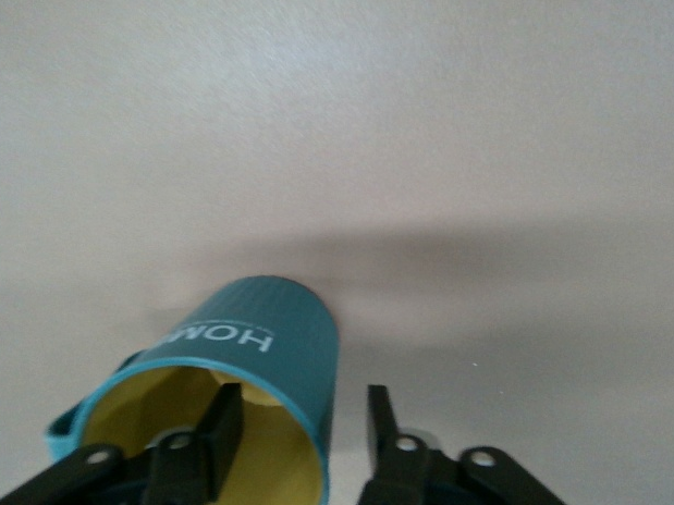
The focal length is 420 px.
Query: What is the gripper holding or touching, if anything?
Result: One gripper finger is inside the mug's opening, and the mug's wall is between the two fingers.
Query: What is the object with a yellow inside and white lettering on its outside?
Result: A teal mug
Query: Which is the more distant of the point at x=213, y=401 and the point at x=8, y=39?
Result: the point at x=8, y=39
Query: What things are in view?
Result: A mug, two black gripper fingers, and a pale surface
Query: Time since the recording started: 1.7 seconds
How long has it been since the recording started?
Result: 1.7 seconds
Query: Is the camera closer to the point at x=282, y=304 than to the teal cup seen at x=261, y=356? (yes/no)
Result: no
